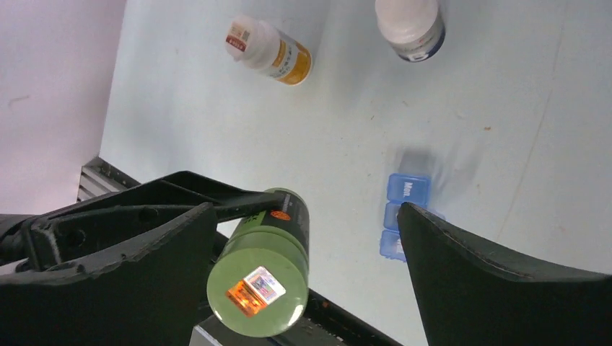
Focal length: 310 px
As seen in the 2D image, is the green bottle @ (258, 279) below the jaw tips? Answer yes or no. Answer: Yes
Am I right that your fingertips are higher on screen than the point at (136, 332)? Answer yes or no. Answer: Yes
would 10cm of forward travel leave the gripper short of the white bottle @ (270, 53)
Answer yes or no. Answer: Yes
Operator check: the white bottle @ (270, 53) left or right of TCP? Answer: Left
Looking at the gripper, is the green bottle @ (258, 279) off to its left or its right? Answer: Left
